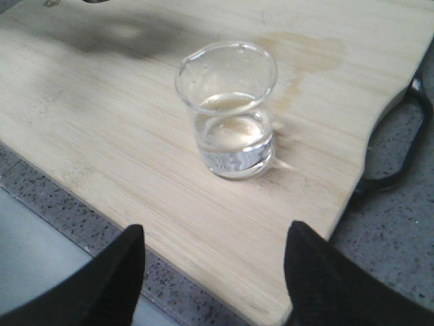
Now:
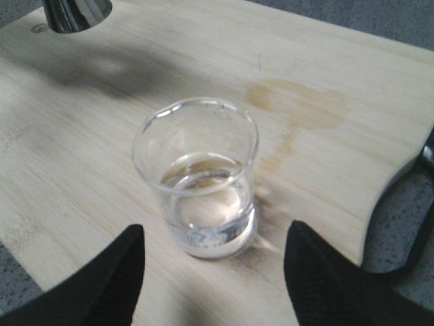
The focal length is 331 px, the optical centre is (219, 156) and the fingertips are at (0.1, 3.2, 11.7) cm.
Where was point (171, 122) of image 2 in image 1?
[201, 65]
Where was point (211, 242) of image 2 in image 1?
[239, 163]
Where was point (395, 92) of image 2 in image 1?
[386, 35]
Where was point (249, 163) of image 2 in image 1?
[268, 91]
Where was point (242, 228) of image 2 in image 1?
[263, 152]
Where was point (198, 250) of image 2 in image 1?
[228, 173]
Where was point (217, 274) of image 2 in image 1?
[246, 189]
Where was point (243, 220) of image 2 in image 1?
[263, 143]
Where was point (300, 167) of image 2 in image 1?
[307, 104]
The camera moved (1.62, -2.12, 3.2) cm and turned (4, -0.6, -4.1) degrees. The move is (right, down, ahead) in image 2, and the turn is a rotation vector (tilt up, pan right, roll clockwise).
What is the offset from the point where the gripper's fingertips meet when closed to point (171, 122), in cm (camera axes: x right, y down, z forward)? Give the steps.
In image 1: (201, 65)
Lens distortion: small
Without the rotation = (201, 65) rotated by (-4, 0.6, 4.1) degrees = (210, 89)
Shift in x = 210 - 171 = 39 px
Pixels from centre = 210 - 219 = -9 px
Depth = (focal length × move right - pixels from centre × move ahead) / shift = (331 × 1.62 - (-9) × 3.2) / 39 = (536.22 - (-28.8)) / 39 = 565.02 / 39 = 14.5 cm
Right of the camera = (x - centre x) × depth / focal length = (171 - 219) × 14.5 / 331 = -2.1 cm
Down from the camera = (y - centre y) × depth / focal length = (122 - 156) × 14.5 / 331 = -1.5 cm
From the fingertips = (right, down, depth) - fingertips = (-2.1, -1.5, 14.5) - (0.1, 3.2, 11.7) = (-2.2, -4.7, 2.8) cm
Between the fingers? no
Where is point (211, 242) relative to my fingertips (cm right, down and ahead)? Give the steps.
In image 1: (239, 163)
Lens distortion: small
Without the rotation = (239, 163) rotated by (-4, 0.6, 4.1) degrees = (241, 188)
Shift in y = 188 - 242 = -54 px
Pixels from centre = 188 - 156 = 32 px
Depth = (focal length × move down - pixels from centre × move ahead) / shift = (331 × (-2.12) - 32 × 3.2) / (-54) = (-701.72 - 102.4) / (-54) = -804.12 / (-54) = 14.9 cm
Right of the camera = (x - centre x) × depth / focal length = (211 - 219) × 14.9 / 331 = -0.4 cm
Down from the camera = (y - centre y) × depth / focal length = (242 - 156) × 14.9 / 331 = 3.9 cm
From the fingertips = (right, down, depth) - fingertips = (-0.4, 3.9, 14.9) - (0.1, 3.2, 11.7) = (-0.5, 0.7, 3.2) cm
Between the fingers? no
